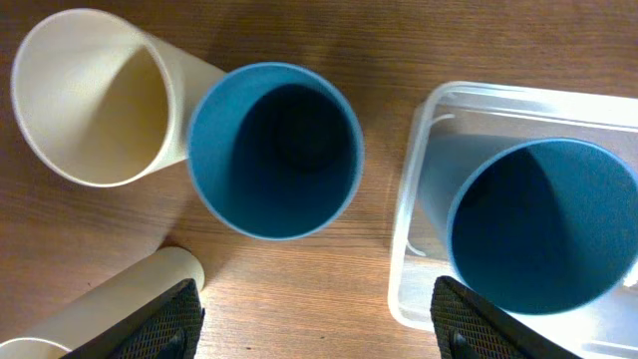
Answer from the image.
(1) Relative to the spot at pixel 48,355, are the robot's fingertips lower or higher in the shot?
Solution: higher
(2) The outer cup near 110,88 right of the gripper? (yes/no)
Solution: no
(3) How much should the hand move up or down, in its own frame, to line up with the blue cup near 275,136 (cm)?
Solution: 3.1 down
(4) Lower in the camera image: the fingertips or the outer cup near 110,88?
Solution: the fingertips
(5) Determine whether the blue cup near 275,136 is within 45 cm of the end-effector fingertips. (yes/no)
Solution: yes
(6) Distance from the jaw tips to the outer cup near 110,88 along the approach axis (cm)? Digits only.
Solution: 16.2
